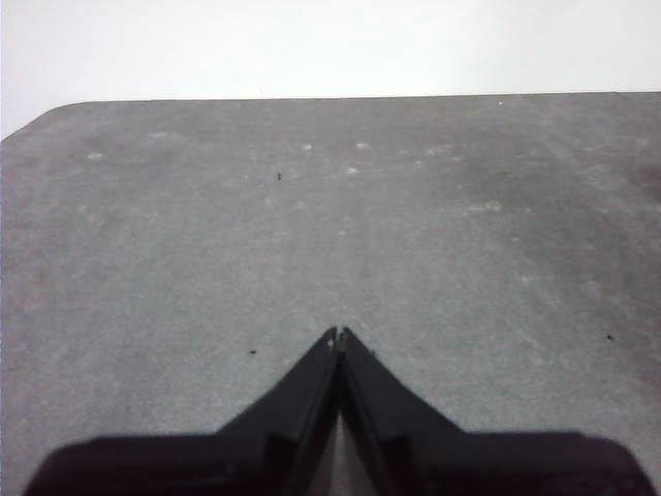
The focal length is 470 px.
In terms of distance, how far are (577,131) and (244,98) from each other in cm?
46.4

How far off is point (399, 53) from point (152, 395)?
598mm

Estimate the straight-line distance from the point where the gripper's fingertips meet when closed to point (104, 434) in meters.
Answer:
0.163

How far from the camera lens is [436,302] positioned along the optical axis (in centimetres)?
31.5

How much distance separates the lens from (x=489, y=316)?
304mm

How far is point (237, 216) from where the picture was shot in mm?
411

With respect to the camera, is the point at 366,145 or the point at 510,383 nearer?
the point at 510,383

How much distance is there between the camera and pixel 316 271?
345mm

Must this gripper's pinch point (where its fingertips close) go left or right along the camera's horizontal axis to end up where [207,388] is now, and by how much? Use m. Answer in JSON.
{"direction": "left", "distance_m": 0.071}

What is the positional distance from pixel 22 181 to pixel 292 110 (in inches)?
13.51

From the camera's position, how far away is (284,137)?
0.574m

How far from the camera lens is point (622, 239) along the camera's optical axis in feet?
1.253

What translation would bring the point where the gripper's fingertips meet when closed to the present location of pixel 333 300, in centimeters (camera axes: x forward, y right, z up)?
(18.4, -0.3, -0.8)

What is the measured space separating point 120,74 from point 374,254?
1.745 ft

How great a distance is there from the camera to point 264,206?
428 mm

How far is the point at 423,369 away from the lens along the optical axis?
26.6 cm

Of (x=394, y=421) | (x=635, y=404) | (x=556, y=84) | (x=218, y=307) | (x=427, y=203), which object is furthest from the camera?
(x=556, y=84)

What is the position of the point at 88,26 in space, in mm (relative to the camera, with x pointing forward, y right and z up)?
(644, -342, 304)

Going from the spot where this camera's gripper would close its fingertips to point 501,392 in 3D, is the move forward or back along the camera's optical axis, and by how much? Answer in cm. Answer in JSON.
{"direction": "forward", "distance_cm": 12.1}

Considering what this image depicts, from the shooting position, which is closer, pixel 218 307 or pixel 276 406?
pixel 276 406

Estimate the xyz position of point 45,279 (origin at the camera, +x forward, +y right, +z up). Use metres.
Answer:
(0.335, -0.208, -0.022)

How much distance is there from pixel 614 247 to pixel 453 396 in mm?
213

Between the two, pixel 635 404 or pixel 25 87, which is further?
pixel 25 87

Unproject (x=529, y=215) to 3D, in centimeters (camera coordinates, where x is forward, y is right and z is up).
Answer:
(41.5, 16.8, 2.9)

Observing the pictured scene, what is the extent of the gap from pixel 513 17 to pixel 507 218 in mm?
415

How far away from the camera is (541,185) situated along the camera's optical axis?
46.5cm

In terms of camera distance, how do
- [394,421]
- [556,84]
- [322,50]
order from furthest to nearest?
[556,84] → [322,50] → [394,421]
